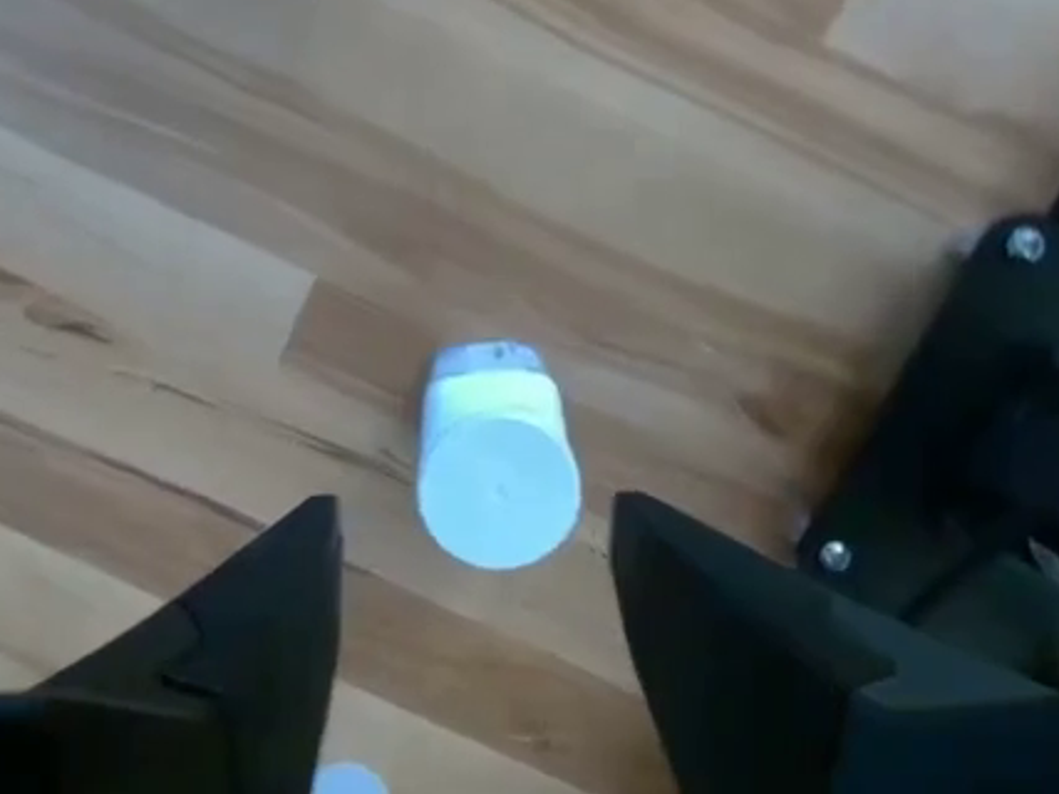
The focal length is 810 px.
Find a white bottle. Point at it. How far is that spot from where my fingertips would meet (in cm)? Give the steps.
Where the fingertips would meet: pixel (492, 527), depth ≈ 10.9 cm
White bottle: pixel (492, 457), depth ≈ 19.0 cm
Forward = object depth - fingertip depth = 19.0 - 10.9 = 8.1 cm
Right of the fingertips ≈ 0.8 cm
Down from the fingertips ≈ -0.2 cm
Total distance = √(forward² + right² + down²) = √(8.1² + 0.8² + (-0.2)²) = 8.1 cm
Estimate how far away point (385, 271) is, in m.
0.269
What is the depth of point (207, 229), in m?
0.269
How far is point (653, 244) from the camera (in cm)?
26.3
